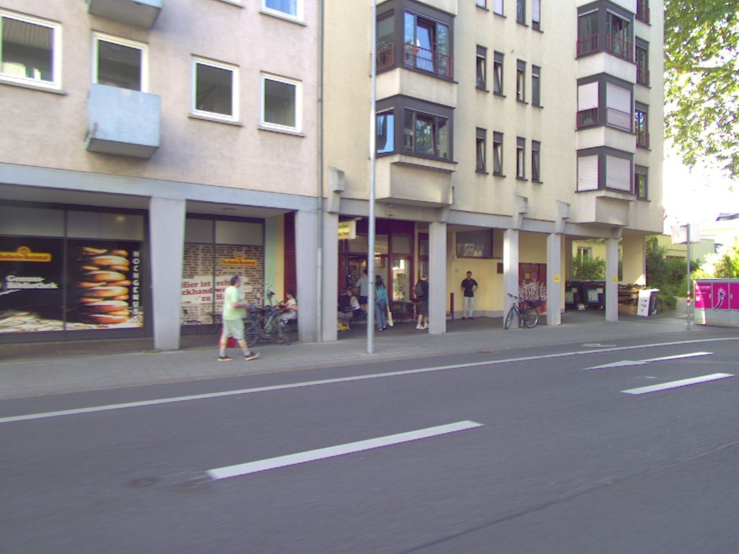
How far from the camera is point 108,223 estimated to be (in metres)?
13.8

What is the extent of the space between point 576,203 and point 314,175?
11.1 metres

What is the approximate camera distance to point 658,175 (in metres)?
23.6

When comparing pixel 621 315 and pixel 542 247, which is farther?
pixel 542 247

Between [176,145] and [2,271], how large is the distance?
5.28 m

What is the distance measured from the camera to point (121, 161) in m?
11.2

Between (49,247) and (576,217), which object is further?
(576,217)

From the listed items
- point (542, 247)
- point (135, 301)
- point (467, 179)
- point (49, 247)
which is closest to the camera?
point (49, 247)

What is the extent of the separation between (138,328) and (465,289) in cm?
1186

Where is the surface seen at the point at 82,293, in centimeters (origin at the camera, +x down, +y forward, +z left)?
(42, 1348, 749)

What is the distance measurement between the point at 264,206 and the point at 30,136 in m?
6.04

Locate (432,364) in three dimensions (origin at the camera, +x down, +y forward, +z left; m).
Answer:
(1.55, 9.66, -1.16)

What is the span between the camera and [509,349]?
1191 cm

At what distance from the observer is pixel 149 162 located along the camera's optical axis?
1155 cm

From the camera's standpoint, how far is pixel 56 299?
13173 millimetres

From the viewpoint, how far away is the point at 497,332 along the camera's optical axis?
49.5ft

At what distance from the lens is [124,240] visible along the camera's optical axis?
13995 millimetres

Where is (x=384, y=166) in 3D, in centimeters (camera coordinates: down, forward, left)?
(-291, 1429, -42)

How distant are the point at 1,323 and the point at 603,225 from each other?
20.7 meters

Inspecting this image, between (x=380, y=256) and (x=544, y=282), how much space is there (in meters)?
6.33

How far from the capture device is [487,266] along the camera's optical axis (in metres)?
21.3

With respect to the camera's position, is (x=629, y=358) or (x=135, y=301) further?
(x=135, y=301)

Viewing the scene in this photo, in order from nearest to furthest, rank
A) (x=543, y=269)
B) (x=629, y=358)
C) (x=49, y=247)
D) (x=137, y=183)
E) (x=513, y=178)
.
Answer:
(x=629, y=358)
(x=137, y=183)
(x=49, y=247)
(x=513, y=178)
(x=543, y=269)
